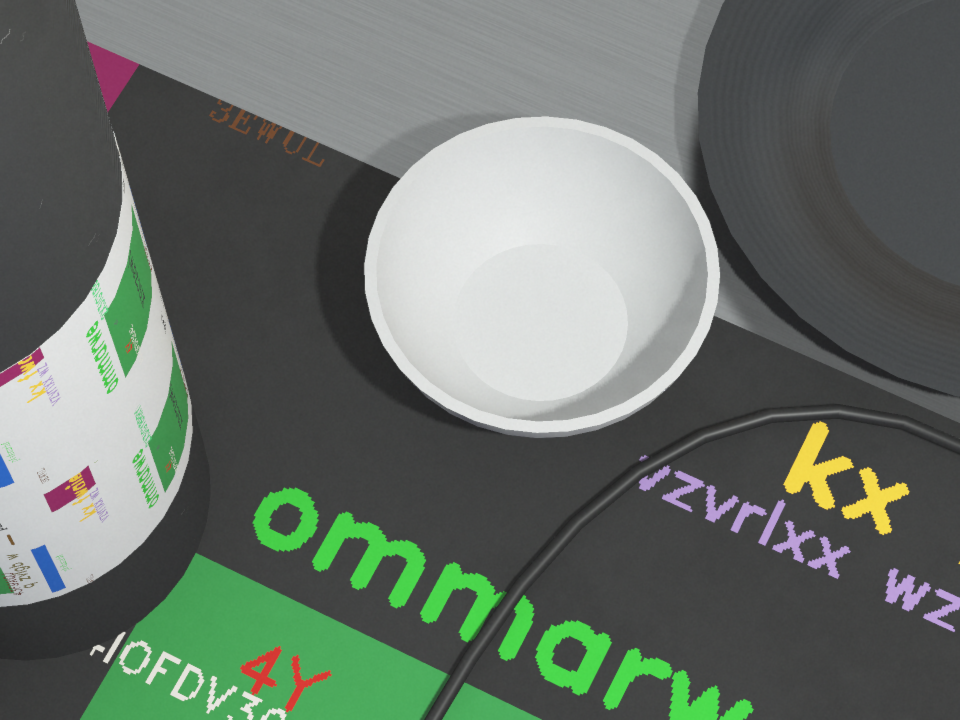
how far is it point (426, 5) to the bowl located at (542, 276)
About 9.4 centimetres.

Please report the distance between the lens and the bowl located at (542, 276).
About 63.5 centimetres.

Give an estimate of the distance between point (342, 80) and point (489, 287).
About 7.9 centimetres.

Please compute the straight-line distance between point (732, 142) and point (276, 123).
About 12.5 centimetres.

